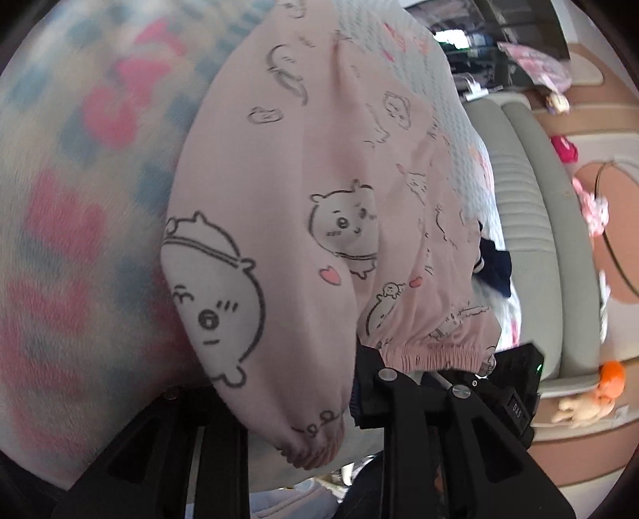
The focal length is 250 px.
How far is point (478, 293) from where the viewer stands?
377 millimetres

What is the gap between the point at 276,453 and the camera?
0.089 meters

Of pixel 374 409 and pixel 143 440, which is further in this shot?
pixel 374 409

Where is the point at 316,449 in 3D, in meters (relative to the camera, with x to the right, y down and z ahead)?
(0.001, 0.058, 0.061)

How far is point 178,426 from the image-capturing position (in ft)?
0.170

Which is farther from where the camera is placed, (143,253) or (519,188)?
(519,188)

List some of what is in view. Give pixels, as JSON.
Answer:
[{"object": "checked blanket", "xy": [72, 208]}]

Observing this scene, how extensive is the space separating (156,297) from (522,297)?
94.0 cm

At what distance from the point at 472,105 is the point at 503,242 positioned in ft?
3.078

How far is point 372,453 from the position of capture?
149 mm

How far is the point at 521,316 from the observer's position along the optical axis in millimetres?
593

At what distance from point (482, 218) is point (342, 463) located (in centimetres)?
63.5

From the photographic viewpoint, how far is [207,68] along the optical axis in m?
0.072

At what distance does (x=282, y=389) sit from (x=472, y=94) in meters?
1.631

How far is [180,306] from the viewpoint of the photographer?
0.178 ft

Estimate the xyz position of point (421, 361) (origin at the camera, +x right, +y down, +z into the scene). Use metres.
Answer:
(0.073, 0.066, 0.146)

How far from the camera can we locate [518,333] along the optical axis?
50.4cm

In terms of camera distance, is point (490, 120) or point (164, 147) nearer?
point (164, 147)
